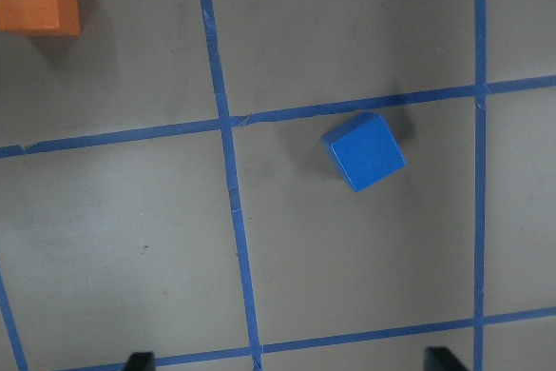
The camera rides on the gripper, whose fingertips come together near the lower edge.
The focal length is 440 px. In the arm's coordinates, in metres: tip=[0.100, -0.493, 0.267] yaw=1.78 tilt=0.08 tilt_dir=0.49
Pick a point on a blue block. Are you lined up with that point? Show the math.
Blue block: pixel (362, 147)
Where the gripper would land: (260, 207)
Gap right in the picture: about 0.083 m
Gap up in the picture: about 0.059 m
Picture right, in the arm's axes = (cos(yaw), sin(yaw)) = (cos(1.78), sin(1.78)) = (-0.208, 0.978)
Picture up, in the arm's axes = (-sin(yaw), cos(yaw)) = (-0.978, -0.208)
Move = gap right * picture right + gap up * picture up = 0.083 * (-0.208, 0.978) + 0.059 * (-0.978, -0.208) = (-0.075, 0.069) m
Goal = tip + move = (0.100, -0.493) + (-0.075, 0.069) = (0.025, -0.424) m
Length of the move = sqrt((-0.075)^2 + 0.069^2) = 0.102 m
Lined up (within 0.02 m)? 0.102 >= 0.02, so no
